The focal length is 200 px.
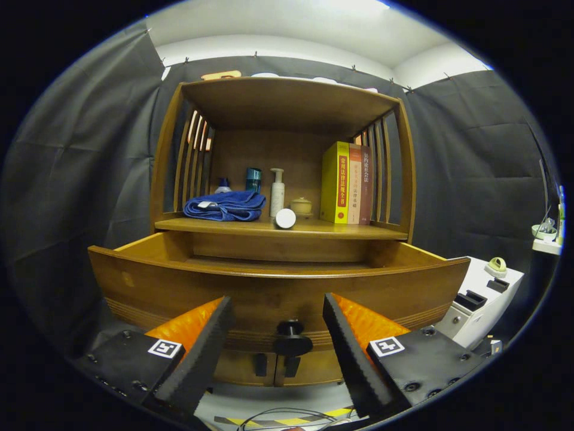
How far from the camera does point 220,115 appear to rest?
0.612m

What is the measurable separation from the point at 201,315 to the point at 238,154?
0.790 metres

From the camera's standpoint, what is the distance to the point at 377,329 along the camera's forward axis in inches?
3.54

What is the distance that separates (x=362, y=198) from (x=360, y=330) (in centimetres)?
60.4

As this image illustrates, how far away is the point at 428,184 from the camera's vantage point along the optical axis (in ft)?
4.176

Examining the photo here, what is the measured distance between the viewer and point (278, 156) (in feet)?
2.639

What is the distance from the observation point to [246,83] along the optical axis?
1.356ft

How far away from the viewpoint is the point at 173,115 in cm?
38.5

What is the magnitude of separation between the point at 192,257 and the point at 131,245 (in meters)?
0.314

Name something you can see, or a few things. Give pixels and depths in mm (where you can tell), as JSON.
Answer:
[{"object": "wooden cabinet", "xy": [283, 108], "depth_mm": 576}, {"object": "pulled-out drawer", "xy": [274, 290]}, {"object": "worktop", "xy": [310, 227]}]

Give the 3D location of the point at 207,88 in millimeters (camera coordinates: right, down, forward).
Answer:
(-221, -420, 410)

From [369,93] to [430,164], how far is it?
4.102 feet

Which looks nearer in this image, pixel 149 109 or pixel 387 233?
pixel 387 233

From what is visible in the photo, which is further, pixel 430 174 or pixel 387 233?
pixel 430 174

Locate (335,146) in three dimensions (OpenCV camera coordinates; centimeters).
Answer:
(17.1, -27.5, 63.3)

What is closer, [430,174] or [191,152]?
[191,152]

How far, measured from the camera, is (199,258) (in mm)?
563

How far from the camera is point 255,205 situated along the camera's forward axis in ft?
1.799
